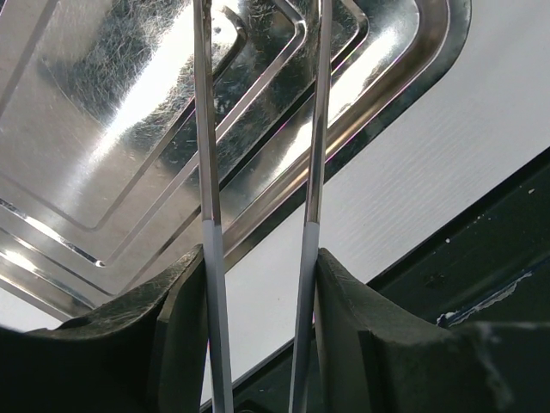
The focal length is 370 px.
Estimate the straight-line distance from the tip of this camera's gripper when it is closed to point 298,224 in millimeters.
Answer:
104

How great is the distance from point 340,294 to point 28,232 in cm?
26.0

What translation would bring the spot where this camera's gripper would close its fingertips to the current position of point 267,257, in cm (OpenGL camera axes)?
(-0.1, -1.8, -11.7)

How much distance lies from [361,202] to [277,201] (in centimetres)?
5.4

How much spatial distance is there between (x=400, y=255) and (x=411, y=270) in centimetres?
1.7

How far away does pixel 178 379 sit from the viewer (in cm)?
8.2

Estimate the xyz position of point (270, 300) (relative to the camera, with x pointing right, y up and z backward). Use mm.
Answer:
(-4, -73, -287)

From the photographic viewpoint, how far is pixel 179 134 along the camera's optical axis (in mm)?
223

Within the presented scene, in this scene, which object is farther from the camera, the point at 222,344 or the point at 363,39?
the point at 363,39

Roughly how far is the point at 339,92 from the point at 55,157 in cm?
17.9

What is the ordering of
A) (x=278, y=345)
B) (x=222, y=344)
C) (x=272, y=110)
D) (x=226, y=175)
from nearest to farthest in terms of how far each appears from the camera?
(x=222, y=344)
(x=272, y=110)
(x=226, y=175)
(x=278, y=345)

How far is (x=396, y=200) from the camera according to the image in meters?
0.237

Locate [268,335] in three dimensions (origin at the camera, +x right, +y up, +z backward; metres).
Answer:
(-0.005, -0.106, -0.307)

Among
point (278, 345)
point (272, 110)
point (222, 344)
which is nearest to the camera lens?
point (222, 344)

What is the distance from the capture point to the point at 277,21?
189 mm

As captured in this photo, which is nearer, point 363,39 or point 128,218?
point 363,39

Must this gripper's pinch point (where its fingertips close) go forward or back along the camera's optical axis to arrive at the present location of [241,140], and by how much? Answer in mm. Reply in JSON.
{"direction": "forward", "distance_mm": 73}

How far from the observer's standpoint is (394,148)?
8.68 inches

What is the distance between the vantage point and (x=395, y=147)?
22.0cm

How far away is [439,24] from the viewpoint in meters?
0.181

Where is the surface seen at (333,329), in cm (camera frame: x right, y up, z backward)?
(1.1, -2.3, -7.1)

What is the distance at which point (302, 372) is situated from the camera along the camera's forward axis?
0.122 meters

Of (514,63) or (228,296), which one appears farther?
(228,296)

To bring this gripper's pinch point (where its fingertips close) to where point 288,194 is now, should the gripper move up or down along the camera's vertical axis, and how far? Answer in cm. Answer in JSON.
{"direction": "up", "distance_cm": 2.6}

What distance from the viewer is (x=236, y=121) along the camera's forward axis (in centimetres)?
21.7

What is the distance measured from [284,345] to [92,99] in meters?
0.233

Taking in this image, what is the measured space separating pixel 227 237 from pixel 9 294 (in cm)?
19.7
